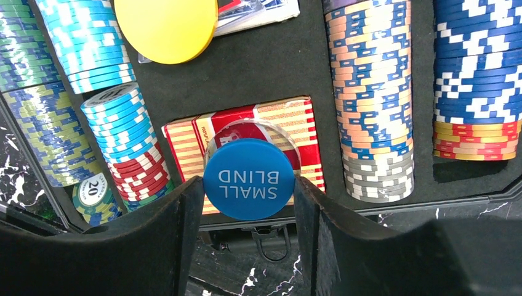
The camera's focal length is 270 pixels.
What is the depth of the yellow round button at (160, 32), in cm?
13.4
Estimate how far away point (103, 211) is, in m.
0.201
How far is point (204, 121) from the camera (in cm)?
15.6
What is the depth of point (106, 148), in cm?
16.5
